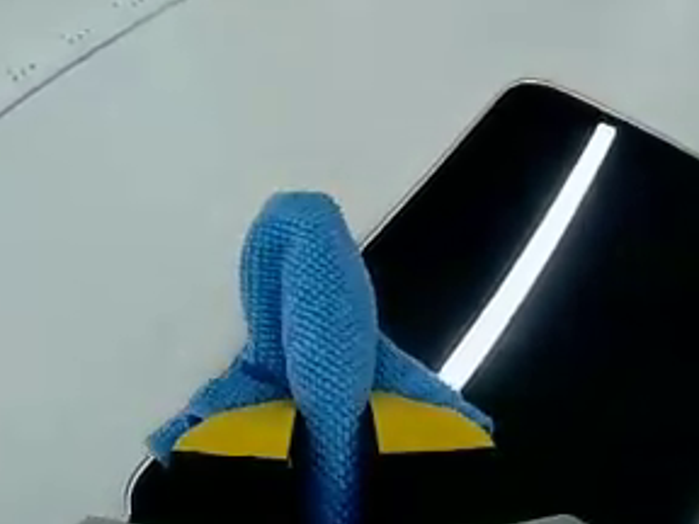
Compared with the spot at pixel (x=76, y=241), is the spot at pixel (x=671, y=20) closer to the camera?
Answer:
no
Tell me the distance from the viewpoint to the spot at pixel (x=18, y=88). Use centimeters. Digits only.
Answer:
24
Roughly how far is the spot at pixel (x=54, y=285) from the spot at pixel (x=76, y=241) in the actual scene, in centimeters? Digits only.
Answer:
2
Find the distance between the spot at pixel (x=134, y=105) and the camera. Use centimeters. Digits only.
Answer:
22
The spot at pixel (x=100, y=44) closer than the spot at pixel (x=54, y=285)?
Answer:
no
